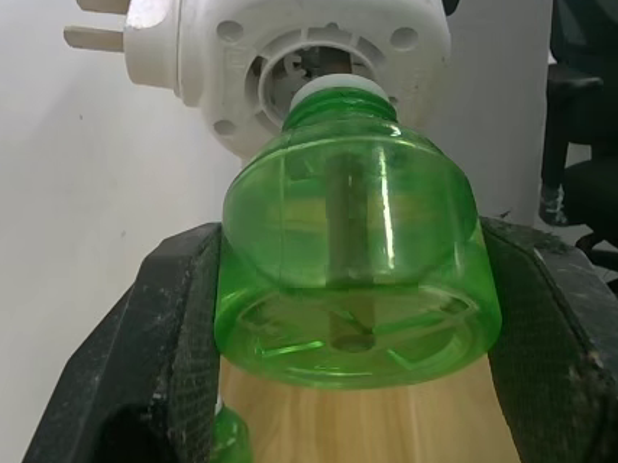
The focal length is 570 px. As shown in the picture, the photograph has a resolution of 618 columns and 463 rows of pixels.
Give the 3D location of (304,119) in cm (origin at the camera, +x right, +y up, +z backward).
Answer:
(-0.1, 1.9, -9.3)

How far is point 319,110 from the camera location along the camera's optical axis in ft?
0.304

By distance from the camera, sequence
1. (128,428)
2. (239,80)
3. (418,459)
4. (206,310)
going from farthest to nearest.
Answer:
(418,459)
(239,80)
(206,310)
(128,428)

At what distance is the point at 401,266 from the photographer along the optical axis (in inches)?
2.94

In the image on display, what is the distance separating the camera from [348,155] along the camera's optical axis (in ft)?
0.275

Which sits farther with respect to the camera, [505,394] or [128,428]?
[505,394]

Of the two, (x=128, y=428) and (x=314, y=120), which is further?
(x=314, y=120)

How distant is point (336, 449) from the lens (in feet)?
1.312

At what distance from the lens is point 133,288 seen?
0.073 meters

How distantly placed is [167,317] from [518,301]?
4.7 centimetres

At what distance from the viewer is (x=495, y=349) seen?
0.091 meters

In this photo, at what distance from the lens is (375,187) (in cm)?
8.1

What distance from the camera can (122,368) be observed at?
62 mm

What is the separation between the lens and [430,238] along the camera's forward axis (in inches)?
3.08

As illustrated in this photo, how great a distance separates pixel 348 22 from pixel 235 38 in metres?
0.022

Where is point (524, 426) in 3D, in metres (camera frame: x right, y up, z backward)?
(0.029, -0.026, -0.079)

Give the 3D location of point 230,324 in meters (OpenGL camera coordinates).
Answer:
(-0.011, -0.014, -0.084)

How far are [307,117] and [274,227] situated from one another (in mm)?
22

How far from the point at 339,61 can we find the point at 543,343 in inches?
2.65

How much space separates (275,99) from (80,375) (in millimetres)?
78

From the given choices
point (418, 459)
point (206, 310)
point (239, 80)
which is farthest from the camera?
point (418, 459)

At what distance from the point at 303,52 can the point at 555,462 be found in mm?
80

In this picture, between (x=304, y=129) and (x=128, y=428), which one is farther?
(x=304, y=129)
